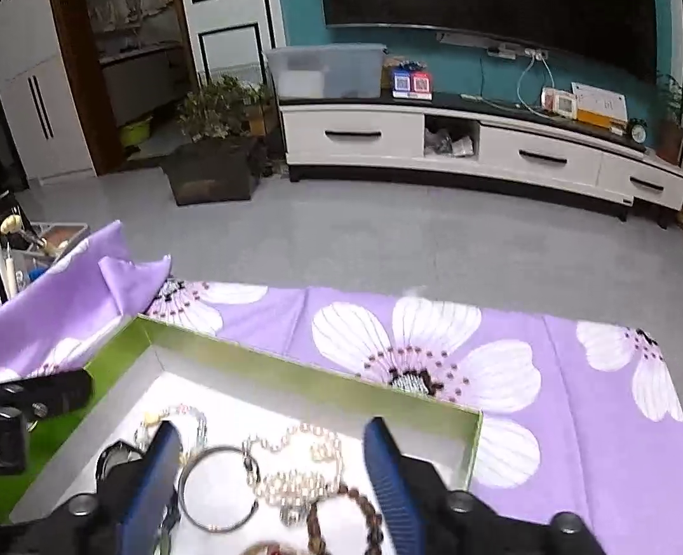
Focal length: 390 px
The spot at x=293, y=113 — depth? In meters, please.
1.553m
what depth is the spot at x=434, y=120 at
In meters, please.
1.586m
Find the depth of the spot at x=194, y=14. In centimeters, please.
154.9cm
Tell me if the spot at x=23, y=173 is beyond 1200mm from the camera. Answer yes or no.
yes
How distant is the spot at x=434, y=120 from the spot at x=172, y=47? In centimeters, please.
270.1cm
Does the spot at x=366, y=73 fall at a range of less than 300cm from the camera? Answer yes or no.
yes
